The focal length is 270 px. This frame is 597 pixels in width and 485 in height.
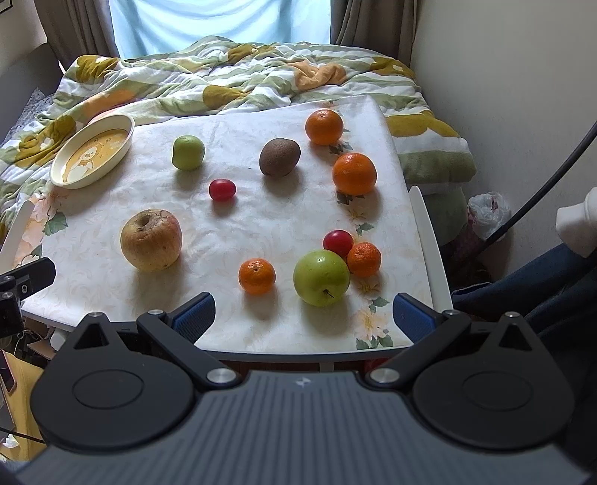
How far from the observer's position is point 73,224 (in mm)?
323

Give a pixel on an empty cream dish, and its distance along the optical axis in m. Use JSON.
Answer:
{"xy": [93, 155], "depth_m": 0.405}

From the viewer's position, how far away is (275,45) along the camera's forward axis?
3.537ft

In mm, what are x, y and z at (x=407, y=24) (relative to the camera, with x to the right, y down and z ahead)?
(529, -1018, 1034)

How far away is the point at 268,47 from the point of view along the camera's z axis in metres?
1.063

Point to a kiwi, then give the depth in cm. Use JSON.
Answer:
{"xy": [280, 157], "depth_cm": 34.6}

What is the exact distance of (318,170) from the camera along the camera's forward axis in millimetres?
381

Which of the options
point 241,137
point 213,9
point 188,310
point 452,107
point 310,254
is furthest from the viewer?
point 213,9

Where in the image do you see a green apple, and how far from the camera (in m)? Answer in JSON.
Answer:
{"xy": [321, 277], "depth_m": 0.245}

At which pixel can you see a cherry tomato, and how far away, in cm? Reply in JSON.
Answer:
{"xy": [221, 189], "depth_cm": 33.5}

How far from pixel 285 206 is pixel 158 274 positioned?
0.570 ft

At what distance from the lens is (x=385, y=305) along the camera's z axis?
0.264 meters

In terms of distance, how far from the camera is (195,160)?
36.3cm

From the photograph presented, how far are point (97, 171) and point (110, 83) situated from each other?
0.795 metres

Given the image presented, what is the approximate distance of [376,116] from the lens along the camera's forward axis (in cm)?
44.3

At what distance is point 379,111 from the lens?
45.2cm

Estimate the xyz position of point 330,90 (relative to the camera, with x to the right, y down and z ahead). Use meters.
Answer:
(0.100, -0.476, 0.870)

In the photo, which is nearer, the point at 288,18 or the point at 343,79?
the point at 343,79

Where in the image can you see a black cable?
(540,197)

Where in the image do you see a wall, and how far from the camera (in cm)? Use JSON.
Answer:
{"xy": [503, 93], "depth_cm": 58.8}

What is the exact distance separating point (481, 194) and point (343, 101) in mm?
545

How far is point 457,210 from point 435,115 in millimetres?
601
